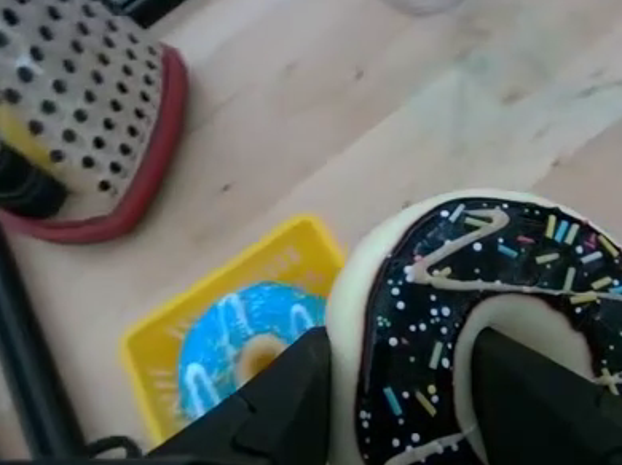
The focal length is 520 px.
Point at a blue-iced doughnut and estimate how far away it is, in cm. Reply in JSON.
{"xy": [265, 314], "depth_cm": 24.1}
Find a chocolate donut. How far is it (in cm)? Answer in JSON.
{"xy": [484, 258], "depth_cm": 9.8}
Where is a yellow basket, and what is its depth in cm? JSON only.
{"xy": [297, 257], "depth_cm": 25.3}
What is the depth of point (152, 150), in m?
0.331
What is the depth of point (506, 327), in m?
0.095
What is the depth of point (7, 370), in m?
0.316
